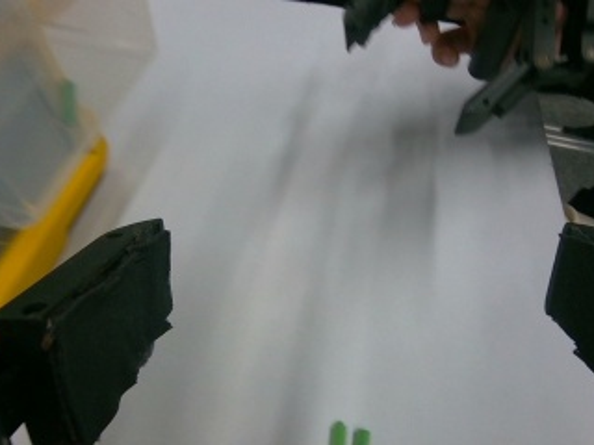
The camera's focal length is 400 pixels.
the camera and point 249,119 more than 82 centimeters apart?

no

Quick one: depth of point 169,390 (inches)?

8.8

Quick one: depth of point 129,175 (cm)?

31.1

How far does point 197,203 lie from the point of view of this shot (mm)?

298

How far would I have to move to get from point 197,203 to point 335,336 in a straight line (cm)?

13.8

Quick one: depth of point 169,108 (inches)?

14.0

